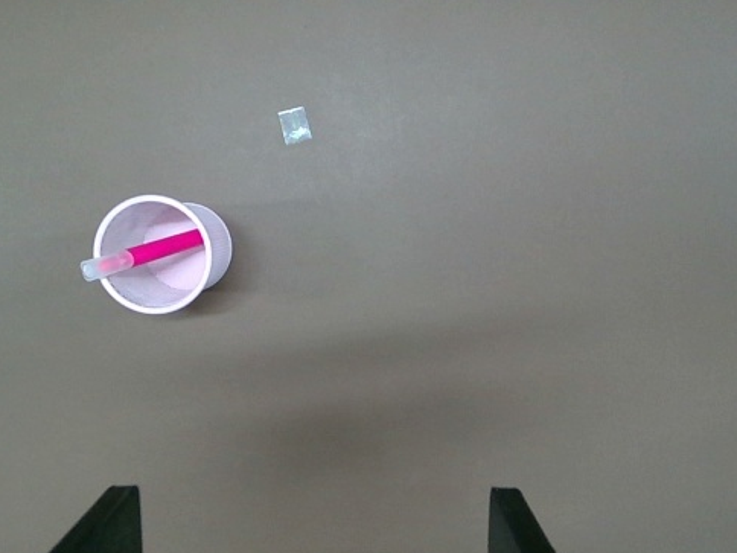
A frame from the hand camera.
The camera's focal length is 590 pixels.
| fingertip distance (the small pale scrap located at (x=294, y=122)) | 415 mm |
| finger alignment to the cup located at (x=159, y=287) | 162 mm left, then 23 mm up |
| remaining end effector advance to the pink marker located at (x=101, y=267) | 278 mm |
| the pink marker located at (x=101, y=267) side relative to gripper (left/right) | Left |
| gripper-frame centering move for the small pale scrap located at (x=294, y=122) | 44 mm left, then 168 mm up |
